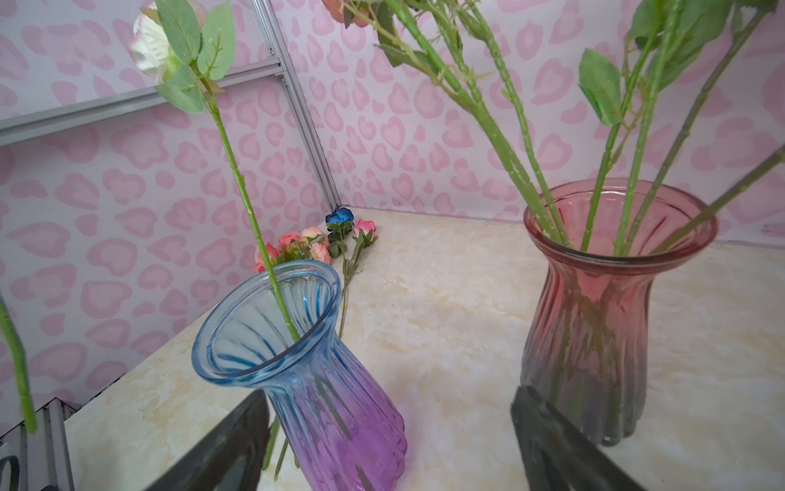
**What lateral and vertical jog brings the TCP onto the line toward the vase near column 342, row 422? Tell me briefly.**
1.5 inches to the left and 4.7 inches down, roughly.

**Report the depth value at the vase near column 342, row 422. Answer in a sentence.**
It's about 8.4 inches away.

